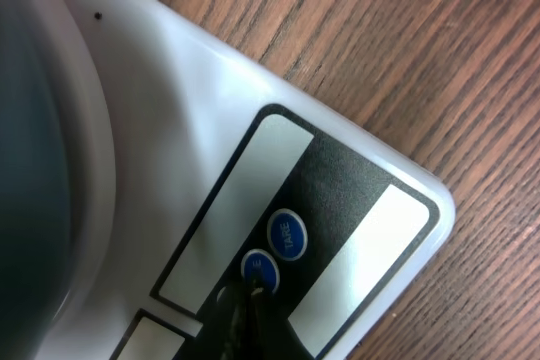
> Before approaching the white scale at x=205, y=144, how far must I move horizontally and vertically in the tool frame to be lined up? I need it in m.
left: 0.011 m; up: 0.043 m
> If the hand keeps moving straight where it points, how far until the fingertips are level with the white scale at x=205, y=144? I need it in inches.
0.5 in
